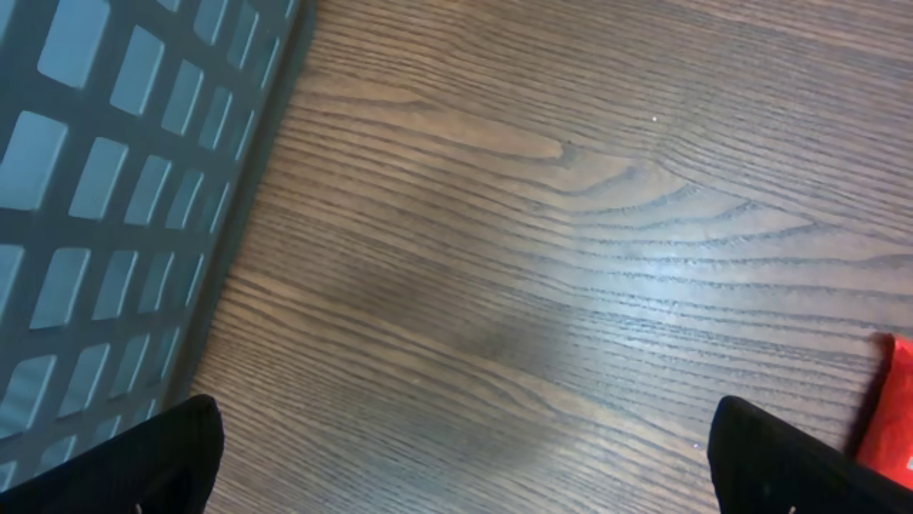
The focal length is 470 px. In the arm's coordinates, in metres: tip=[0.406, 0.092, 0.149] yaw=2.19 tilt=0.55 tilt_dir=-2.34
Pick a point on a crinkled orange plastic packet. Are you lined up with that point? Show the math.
Crinkled orange plastic packet: at (886, 450)
Spot straight below the gripper: (487, 344)
Gap right in the picture ≈ 0.181 m
Gap up in the picture ≈ -0.043 m
Picture right, in the arm's axes = (cos(yaw), sin(yaw)) = (cos(2.19), sin(2.19)) = (-0.580, 0.814)
Picture up, in the arm's axes = (-sin(yaw), cos(yaw)) = (-0.814, -0.580)
Move = gap right · picture right + gap up · picture up = 0.181 · (-0.580, 0.814) + (-0.043) · (-0.814, -0.580) = (-0.070, 0.172) m
Goal = tip + move = (0.406, 0.092) + (-0.070, 0.172) = (0.336, 0.264) m
Distance to move = √((-0.070)² + 0.172²) = 0.186 m
Lined up (within 0.02 m)? 0.186 ≥ 0.02, so no
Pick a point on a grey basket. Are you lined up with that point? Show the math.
Grey basket: at (147, 83)
Spot straight below the gripper: (487, 344)
Gap right in the picture ≈ -0.104 m
Gap up in the picture ≈ 0.092 m
Picture right, in the arm's axes = (cos(yaw), sin(yaw)) = (cos(2.19), sin(2.19)) = (-0.580, 0.814)
Picture up, in the arm's axes = (-sin(yaw), cos(yaw)) = (-0.814, -0.580)
Move = gap right · picture right + gap up · picture up = -0.104 · (-0.580, 0.814) + 0.092 · (-0.814, -0.580) = (-0.015, -0.138) m
Goal = tip + move = (0.406, 0.092) + (-0.015, -0.138) = (0.391, -0.046) m
Distance to move = √((-0.015)² + (-0.138)²) = 0.139 m
Lined up (within 0.02 m)? 0.139 ≥ 0.02, so no
